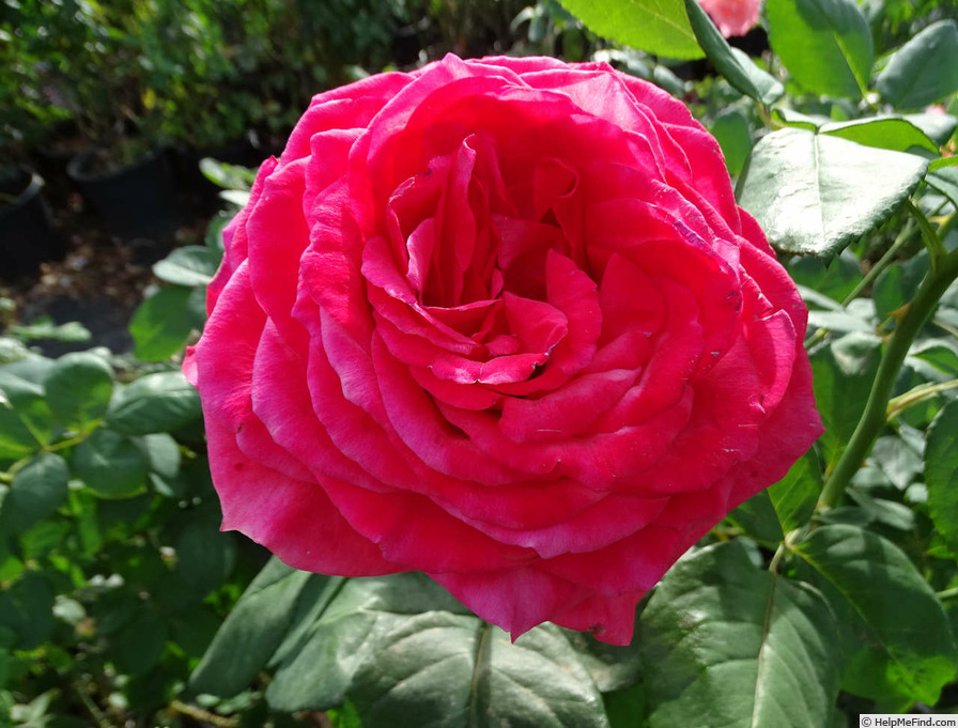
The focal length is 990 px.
(1) How far is the point at [151, 397] from me, looking through this camera?
Solution: 9.8 inches.
(2) How far is the dark pink petal at [286, 514] from where the picture was taken?
Solution: Its depth is about 6.8 inches.
(3) Would the point at [796, 215] be more than 14 inches from the camera in this shot?
Solution: no
(4) Could you estimate how far the shaded leaf at [844, 387] is from the camera?
Solution: I'd say 9.4 inches.
